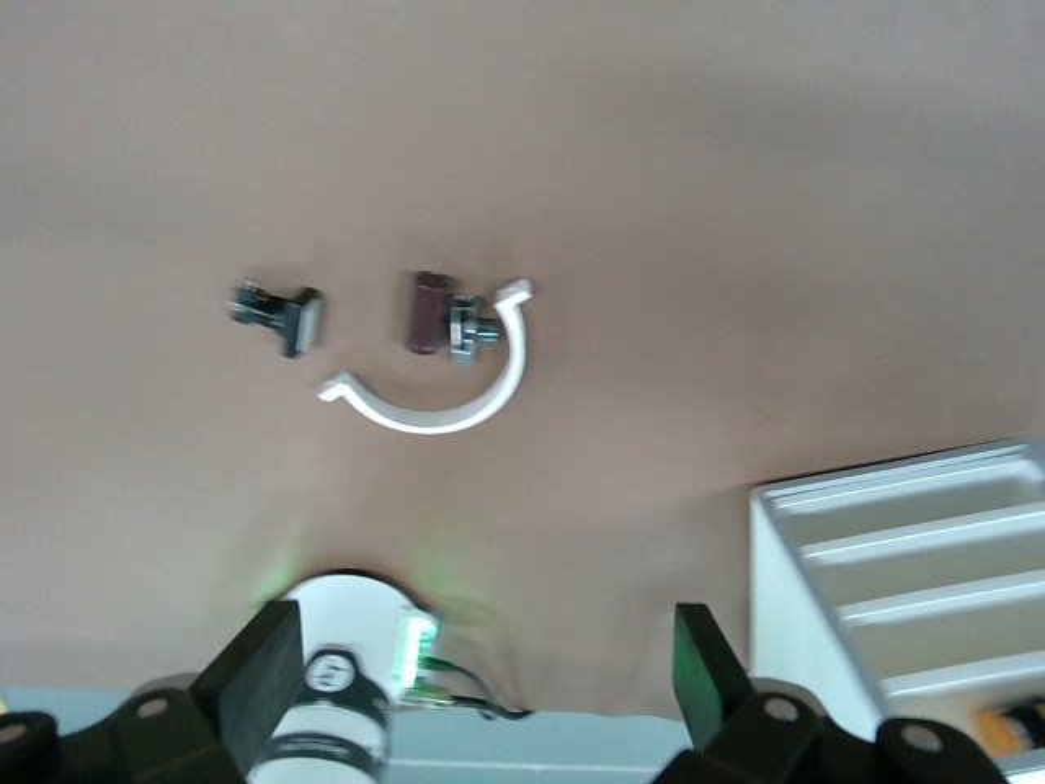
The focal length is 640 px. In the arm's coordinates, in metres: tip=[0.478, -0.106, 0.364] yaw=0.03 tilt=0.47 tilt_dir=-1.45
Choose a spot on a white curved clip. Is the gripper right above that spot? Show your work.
White curved clip: pixel (426, 423)
Going straight down, the gripper lands at: (488, 225)
Gap right in the image ≈ -0.063 m
Gap up in the image ≈ -0.173 m
Image right, in the arm's axes = (cos(yaw), sin(yaw)) = (cos(0.03), sin(0.03)) = (1.000, 0.030)
Image up, in the arm's axes = (-sin(yaw), cos(yaw)) = (-0.030, 1.000)
Move = gap right × image right + gap up × image up = -0.063 × (1.000, 0.030) + (-0.173) × (-0.030, 1.000) = (-0.058, -0.175) m
New position = tip + move = (0.478, -0.106) + (-0.058, -0.175) = (0.420, -0.281) m
Distance to move = √((-0.058)² + (-0.175)²) = 0.184 m
Lined up (within 0.02 m)? 0.184 ≥ 0.02, so no
